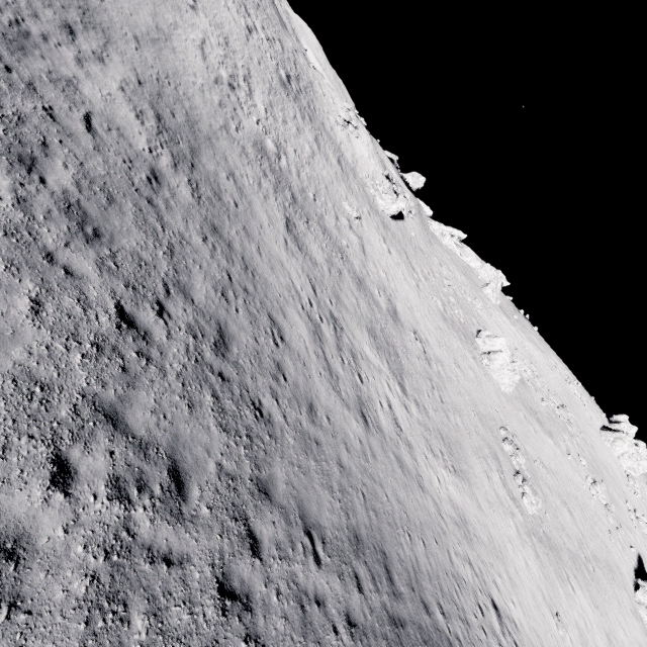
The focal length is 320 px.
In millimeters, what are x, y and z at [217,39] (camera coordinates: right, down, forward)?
(-6705, -17997, 20531)

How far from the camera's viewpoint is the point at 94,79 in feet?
33.6

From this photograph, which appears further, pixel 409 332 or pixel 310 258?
pixel 409 332

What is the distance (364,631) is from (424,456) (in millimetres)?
10347

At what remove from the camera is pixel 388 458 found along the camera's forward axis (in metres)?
14.6

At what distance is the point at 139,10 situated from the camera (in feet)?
46.9

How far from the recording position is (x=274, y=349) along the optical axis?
11523mm

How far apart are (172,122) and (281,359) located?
34.5 feet

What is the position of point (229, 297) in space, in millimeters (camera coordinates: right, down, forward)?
(-3123, -861, 10805)

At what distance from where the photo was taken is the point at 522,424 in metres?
32.0

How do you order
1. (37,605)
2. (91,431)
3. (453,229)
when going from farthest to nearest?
(453,229) → (91,431) → (37,605)

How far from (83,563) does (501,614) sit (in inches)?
768

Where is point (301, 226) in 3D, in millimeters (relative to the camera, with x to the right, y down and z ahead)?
(-1344, -5969, 20000)

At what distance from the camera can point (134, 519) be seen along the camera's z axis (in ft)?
17.7

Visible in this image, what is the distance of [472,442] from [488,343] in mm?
15721

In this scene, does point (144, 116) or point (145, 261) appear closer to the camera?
point (145, 261)

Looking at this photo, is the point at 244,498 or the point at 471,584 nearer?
the point at 244,498

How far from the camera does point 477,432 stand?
24734 millimetres

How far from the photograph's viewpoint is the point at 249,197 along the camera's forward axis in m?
16.0

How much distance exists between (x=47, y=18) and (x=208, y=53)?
37.4ft

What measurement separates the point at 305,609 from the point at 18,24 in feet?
54.0

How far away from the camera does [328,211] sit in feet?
80.8

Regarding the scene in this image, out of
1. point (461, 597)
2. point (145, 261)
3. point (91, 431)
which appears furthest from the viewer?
point (461, 597)
